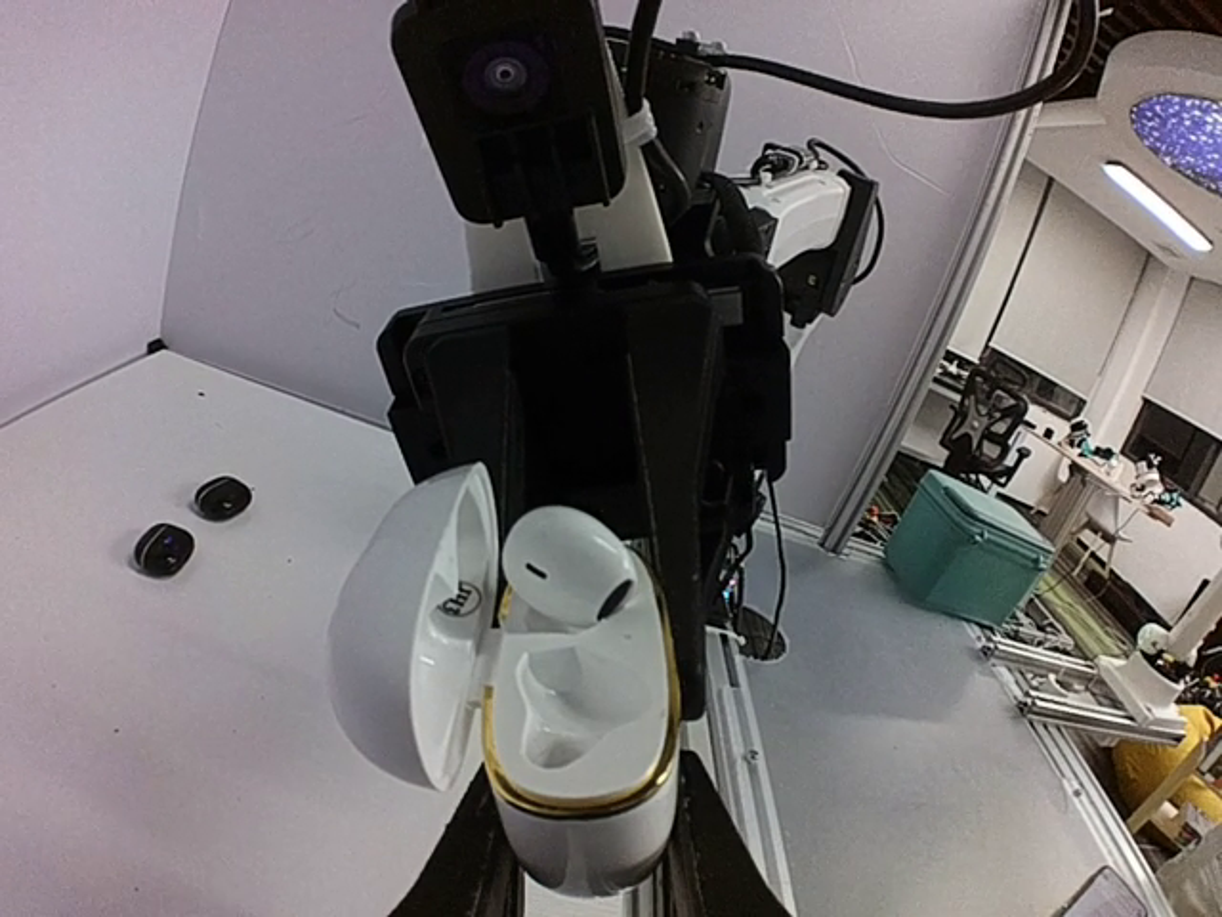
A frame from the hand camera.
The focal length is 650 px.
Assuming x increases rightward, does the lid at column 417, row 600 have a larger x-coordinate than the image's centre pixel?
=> no
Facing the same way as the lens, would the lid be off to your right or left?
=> left
